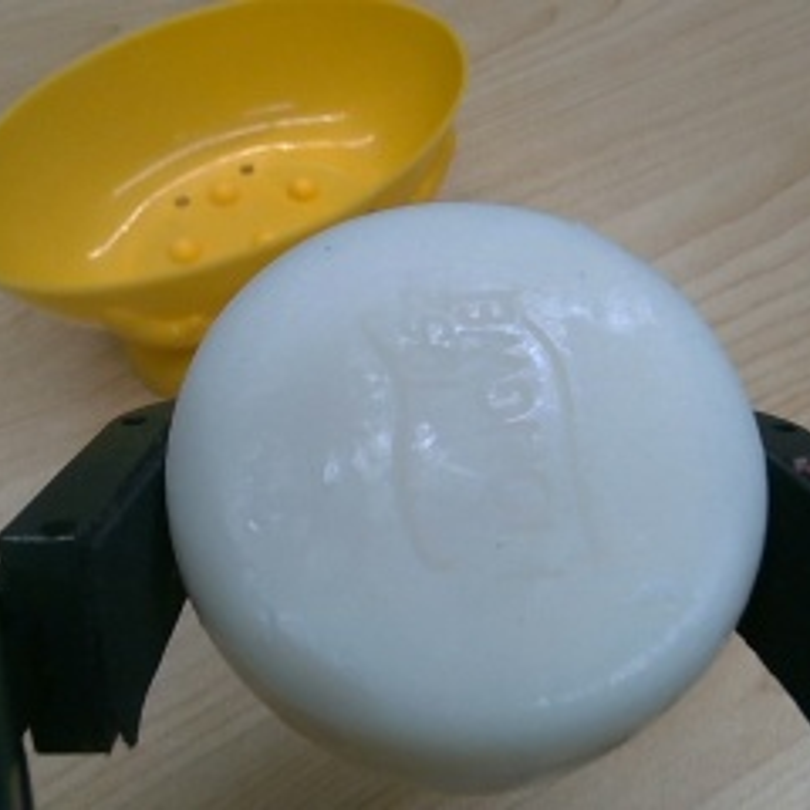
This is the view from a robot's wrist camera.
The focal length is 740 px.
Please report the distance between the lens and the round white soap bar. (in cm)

7.0

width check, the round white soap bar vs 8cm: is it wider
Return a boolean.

false

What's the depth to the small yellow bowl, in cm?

20.0

